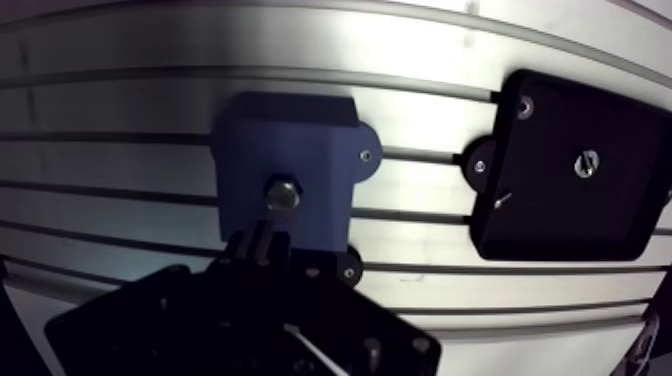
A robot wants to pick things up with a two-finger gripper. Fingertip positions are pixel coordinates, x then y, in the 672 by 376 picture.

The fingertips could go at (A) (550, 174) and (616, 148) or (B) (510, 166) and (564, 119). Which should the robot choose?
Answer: A

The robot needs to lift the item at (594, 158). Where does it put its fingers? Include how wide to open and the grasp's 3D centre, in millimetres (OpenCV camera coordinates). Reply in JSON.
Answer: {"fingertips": [[584, 136], [584, 183]], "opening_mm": 43, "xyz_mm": [206, -31, 261]}

